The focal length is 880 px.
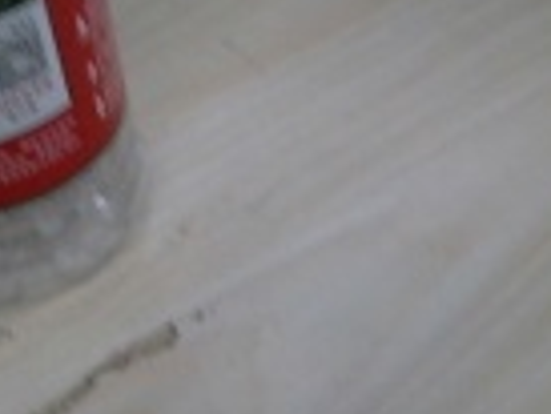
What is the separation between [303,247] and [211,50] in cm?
7.6

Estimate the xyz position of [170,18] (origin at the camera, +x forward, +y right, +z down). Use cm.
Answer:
(26.8, -3.2, -5.8)

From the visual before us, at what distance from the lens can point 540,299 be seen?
20.1 centimetres

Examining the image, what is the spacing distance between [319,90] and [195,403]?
100mm

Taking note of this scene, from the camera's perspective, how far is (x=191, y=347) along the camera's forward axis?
7.72 inches

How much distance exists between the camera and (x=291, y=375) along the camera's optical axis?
19.1cm

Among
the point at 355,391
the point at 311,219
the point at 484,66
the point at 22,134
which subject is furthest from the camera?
the point at 484,66

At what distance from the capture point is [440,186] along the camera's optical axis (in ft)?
0.73

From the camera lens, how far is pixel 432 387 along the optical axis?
0.618ft

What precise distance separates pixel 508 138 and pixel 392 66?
4.1 cm

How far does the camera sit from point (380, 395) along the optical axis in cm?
18.7

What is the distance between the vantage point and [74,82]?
166 millimetres

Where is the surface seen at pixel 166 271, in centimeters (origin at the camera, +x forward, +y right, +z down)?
(20.9, -2.6, 1.5)

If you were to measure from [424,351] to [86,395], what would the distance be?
2.93 inches

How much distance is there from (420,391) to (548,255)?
0.162 ft

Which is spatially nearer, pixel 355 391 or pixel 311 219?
pixel 355 391

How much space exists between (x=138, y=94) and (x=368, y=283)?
8.9 cm

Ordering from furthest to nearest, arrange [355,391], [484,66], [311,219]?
[484,66] > [311,219] > [355,391]

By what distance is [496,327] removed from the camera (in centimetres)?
19.7

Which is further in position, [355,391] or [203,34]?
[203,34]

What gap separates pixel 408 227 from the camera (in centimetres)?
21.5

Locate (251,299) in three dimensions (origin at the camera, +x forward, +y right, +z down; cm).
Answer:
(20.3, -0.5, 2.2)

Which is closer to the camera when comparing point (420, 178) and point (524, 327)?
point (524, 327)
